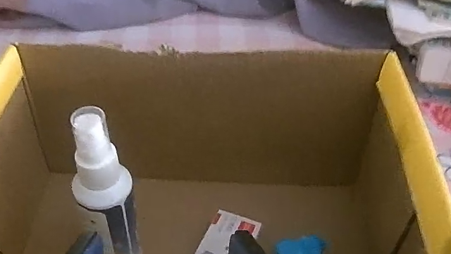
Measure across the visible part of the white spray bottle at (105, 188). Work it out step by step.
Physical size ≈ 3.2 cm
Opposite edges: (76, 200), (131, 179)
Apparent size = √((131 − 76)² + (200 − 179)²) = 59 px
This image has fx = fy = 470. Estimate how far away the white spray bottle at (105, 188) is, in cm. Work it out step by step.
Distance = focal length × physical size ÷ apparent size = 470 × 3.2 ÷ 59 = 25.5 cm
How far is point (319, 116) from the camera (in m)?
0.289
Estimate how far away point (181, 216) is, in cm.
32.4
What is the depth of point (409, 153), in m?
0.216
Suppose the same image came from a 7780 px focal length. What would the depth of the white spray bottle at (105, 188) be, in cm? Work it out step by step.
Distance = focal length × physical size ÷ apparent size = 7780 × 3.2 ÷ 59 = 422.0 cm
